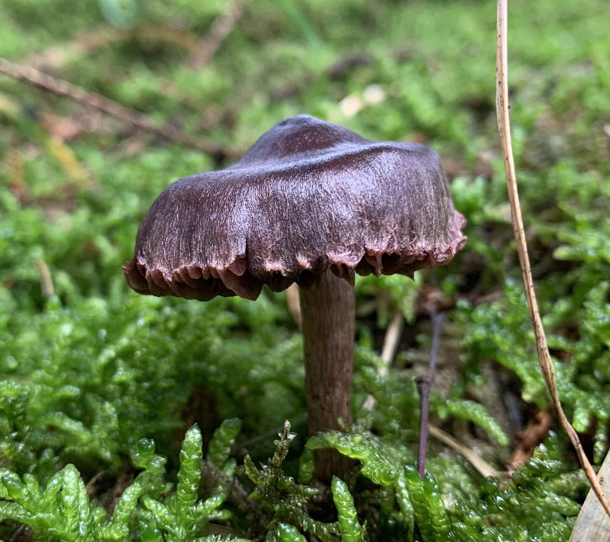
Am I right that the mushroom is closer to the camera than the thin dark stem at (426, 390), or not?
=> Yes
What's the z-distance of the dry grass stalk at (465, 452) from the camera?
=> 8.9 cm
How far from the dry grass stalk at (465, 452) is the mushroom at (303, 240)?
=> 4.2 cm
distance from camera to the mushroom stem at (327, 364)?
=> 8.4 cm
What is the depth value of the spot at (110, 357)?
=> 9.7 cm
